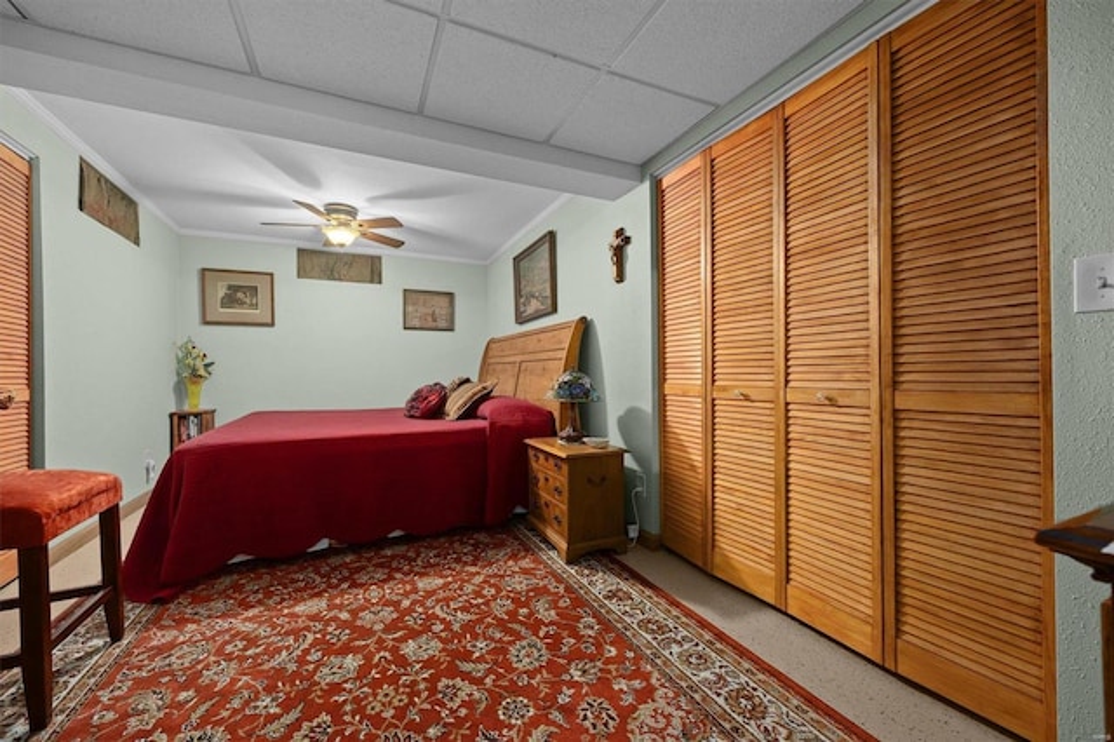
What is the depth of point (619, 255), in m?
2.922
